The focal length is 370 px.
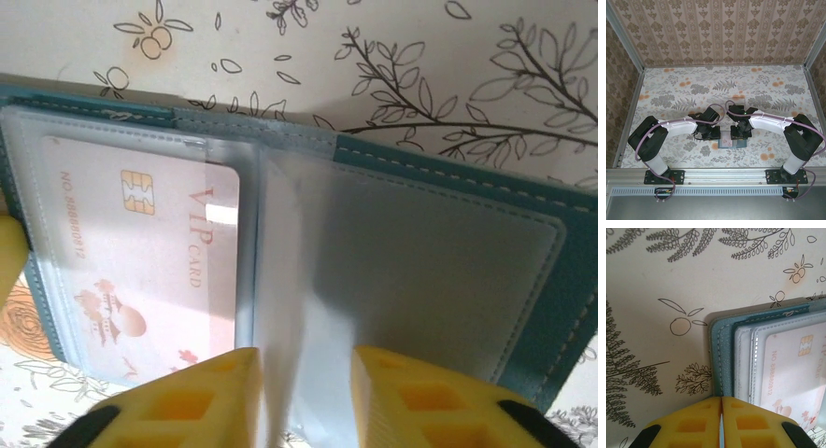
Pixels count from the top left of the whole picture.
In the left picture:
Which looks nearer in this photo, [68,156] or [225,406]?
[225,406]

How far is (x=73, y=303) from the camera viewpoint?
0.386 feet

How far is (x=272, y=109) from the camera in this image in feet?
0.291

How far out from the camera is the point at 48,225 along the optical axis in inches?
4.22

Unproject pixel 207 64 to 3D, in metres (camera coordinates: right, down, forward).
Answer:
(-0.022, -0.038, 0.087)

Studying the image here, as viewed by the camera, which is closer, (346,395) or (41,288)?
(346,395)

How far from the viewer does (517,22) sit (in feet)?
0.236

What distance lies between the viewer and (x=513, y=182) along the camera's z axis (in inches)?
2.89

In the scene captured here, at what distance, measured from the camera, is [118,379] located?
12.9 centimetres

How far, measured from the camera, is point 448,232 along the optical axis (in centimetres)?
7.8

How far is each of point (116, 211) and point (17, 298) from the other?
7.8 cm

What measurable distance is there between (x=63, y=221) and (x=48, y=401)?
112 millimetres

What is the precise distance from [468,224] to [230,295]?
61 mm

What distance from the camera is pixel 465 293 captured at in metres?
0.080

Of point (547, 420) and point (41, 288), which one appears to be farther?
point (41, 288)

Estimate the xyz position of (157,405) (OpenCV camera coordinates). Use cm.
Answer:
(-2.7, 3.3, 6.7)

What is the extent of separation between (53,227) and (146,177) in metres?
0.040
